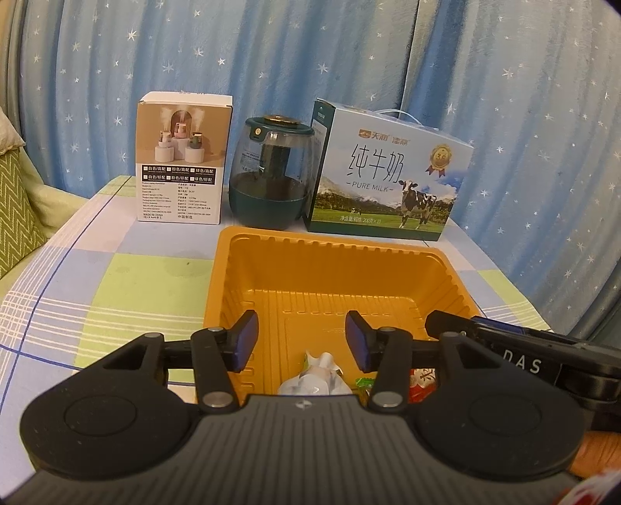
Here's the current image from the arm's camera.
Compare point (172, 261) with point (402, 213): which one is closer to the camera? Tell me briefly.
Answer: Point (172, 261) is nearer the lens.
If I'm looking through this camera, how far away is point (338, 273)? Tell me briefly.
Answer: About 0.331 m from the camera.
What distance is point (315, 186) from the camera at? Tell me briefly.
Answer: About 0.442 m.
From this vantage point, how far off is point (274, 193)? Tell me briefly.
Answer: Roughly 0.417 m from the viewpoint.
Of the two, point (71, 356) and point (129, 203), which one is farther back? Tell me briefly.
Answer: Point (129, 203), I'd say.
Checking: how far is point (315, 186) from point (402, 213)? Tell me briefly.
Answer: About 0.166 m apart.
